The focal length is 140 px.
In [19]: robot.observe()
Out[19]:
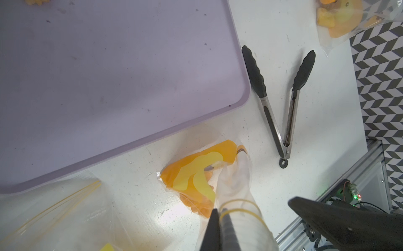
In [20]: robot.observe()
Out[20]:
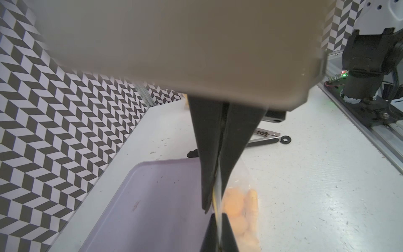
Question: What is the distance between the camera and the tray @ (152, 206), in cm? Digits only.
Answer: 30.7

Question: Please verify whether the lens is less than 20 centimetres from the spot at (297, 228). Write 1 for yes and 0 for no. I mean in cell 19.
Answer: 0

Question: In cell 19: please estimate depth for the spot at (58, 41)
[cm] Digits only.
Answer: 18.3

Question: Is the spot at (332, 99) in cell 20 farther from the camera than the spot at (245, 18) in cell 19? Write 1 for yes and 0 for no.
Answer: 1

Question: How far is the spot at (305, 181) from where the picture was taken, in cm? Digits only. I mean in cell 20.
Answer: 25.2

